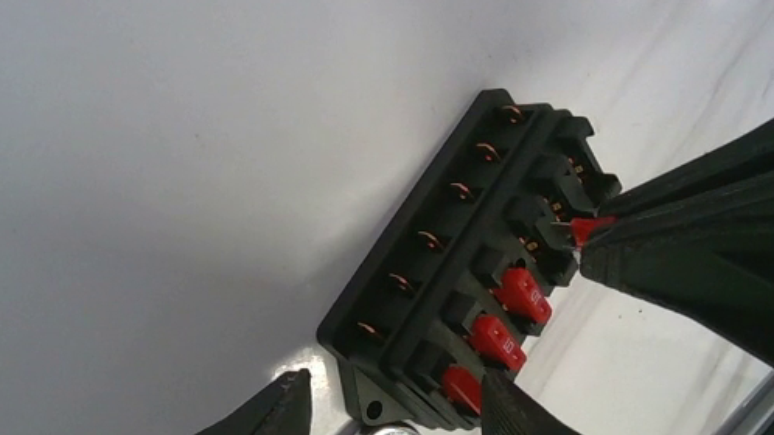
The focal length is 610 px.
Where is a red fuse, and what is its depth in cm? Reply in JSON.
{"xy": [521, 294], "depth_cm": 15.9}
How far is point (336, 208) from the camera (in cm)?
16.0
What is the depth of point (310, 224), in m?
0.156
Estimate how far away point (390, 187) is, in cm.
17.0
